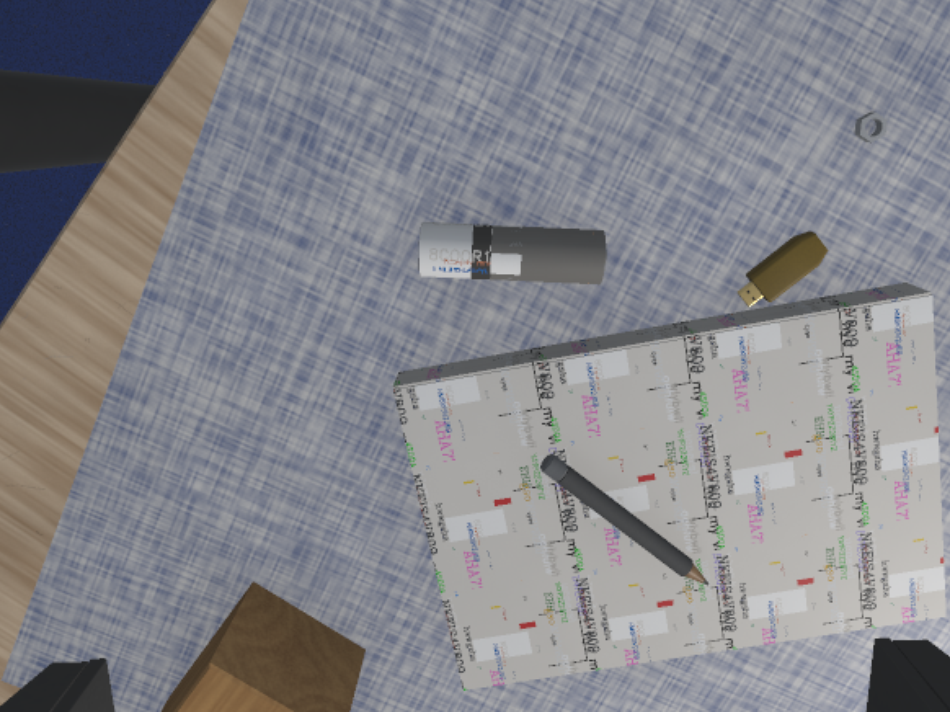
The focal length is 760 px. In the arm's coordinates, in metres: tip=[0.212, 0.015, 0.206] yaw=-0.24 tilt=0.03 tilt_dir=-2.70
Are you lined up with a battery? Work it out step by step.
Battery: pixel (511, 253)
Going straight down, the gripper lands at: (498, 295)
Error right in the image: about 0.005 m
Error up in the image: about 0.020 m
Image right, in the arm's axes = (cos(yaw), sin(yaw)) = (cos(-0.24), sin(-0.24)) = (0.971, -0.238)
Image up, in the arm's axes = (-sin(yaw), cos(yaw)) = (0.238, 0.971)
Move = error right * image right + error up * image up = 0.005 * (0.971, -0.238) + 0.020 * (0.238, 0.971) = (0.010, 0.018) m
Goal = tip + move = (0.212, 0.015) + (0.010, 0.018) = (0.222, 0.033) m
Length of the move = sqrt(0.010^2 + 0.018^2) = 0.021 m
Lined up (within 0.02 m)? 0.021 >= 0.02, so no
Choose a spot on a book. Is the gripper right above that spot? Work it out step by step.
Book: pixel (702, 458)
Going straight down, the gripper lands at: (498, 295)
Error right in the image: about 0.081 m
Error up in the image: about -0.065 m
Image right, in the arm's axes = (cos(yaw), sin(yaw)) = (cos(-0.24), sin(-0.24)) = (0.971, -0.238)
Image up, in the arm's axes = (-sin(yaw), cos(yaw)) = (0.238, 0.971)
Move = error right * image right + error up * image up = 0.081 * (0.971, -0.238) + (-0.065) * (0.238, 0.971) = (0.063, -0.082) m
Goal = tip + move = (0.212, 0.015) + (0.063, -0.082) = (0.275, -0.067) m
Length of the move = sqrt(0.063^2 + (-0.082)^2) = 0.103 m
Lined up (within 0.02 m)? 0.103 >= 0.02, so no
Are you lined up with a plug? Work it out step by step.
Plug: pixel (784, 268)
Going straight down, the gripper lands at: (498, 295)
Error right in the image: about 0.112 m
Error up in the image: about 0.010 m
Image right, in the arm's axes = (cos(yaw), sin(yaw)) = (cos(-0.24), sin(-0.24)) = (0.971, -0.238)
Image up, in the arm's axes = (-sin(yaw), cos(yaw)) = (0.238, 0.971)
Move = error right * image right + error up * image up = 0.112 * (0.971, -0.238) + 0.010 * (0.238, 0.971) = (0.111, -0.017) m
Goal = tip + move = (0.212, 0.015) + (0.111, -0.017) = (0.323, -0.002) m
Length of the move = sqrt(0.111^2 + (-0.017)^2) = 0.112 m
Lined up (within 0.02 m)? 0.112 >= 0.02, so no
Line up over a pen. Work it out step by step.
Pen: pixel (621, 518)
Going straight down, the gripper lands at: (498, 295)
Error right in the image: about 0.048 m
Error up in the image: about -0.086 m
Image right, in the arm's axes = (cos(yaw), sin(yaw)) = (cos(-0.24), sin(-0.24)) = (0.971, -0.238)
Image up, in the arm's axes = (-sin(yaw), cos(yaw)) = (0.238, 0.971)
Move = error right * image right + error up * image up = 0.048 * (0.971, -0.238) + (-0.086) * (0.238, 0.971) = (0.026, -0.095) m
Goal = tip + move = (0.212, 0.015) + (0.026, -0.095) = (0.238, -0.080) m
Length of the move = sqrt(0.026^2 + (-0.095)^2) = 0.098 m
Lined up to begin with (within 0.02 m)? 0.098 >= 0.02, so no
